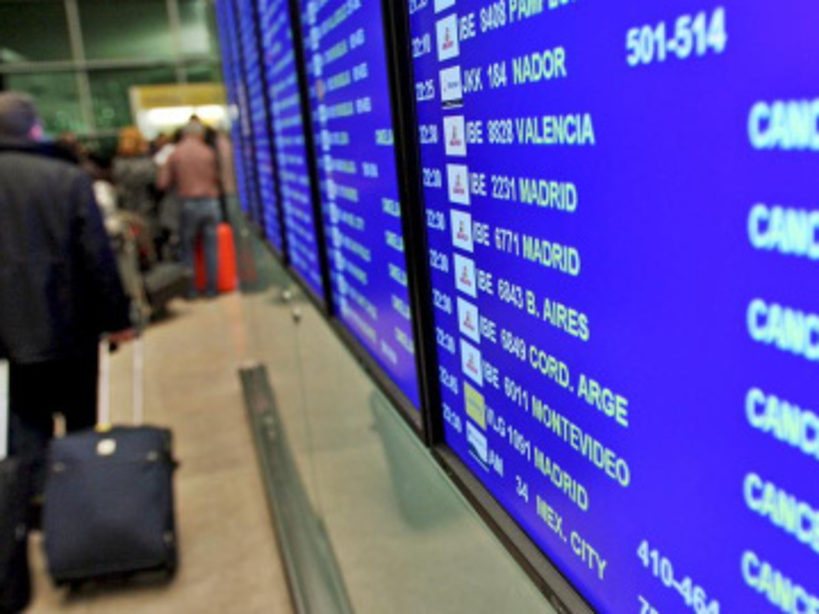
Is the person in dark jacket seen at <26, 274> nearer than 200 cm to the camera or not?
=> no
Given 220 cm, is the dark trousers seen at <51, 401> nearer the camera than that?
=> no
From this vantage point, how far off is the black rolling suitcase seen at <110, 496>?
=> 435 cm
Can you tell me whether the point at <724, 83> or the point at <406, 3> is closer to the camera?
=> the point at <724, 83>
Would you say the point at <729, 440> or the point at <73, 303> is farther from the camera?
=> the point at <73, 303>
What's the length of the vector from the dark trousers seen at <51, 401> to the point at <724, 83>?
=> 353 cm
